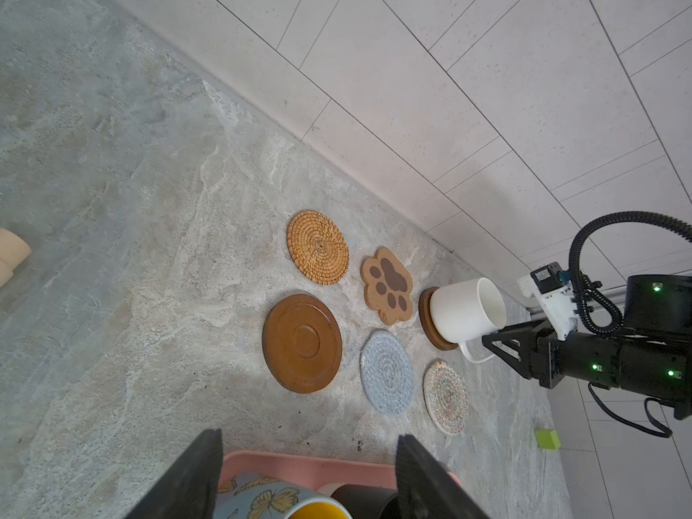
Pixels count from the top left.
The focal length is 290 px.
Query: How far is it from the rattan coaster seen at column 317, row 246 over to the tray seen at column 290, row 466?
Result: 254 mm
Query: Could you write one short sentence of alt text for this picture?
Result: A black robot arm reaches for a white mug among assorted coasters on a grey stone-look surface.
Query: From where this photo was taken, how far away is the rattan coaster seen at column 317, row 246?
Result: 420 mm
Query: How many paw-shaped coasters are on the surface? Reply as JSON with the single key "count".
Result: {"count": 1}
Query: Which object has the greater depth, the dark wooden coaster seen at column 431, row 326 or the tray seen at column 290, row 466?
Result: the dark wooden coaster
Query: depth of the blue mug seen at column 263, row 496
Result: 193 mm
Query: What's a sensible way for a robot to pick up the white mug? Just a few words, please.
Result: Grip its handle, keeping it upright
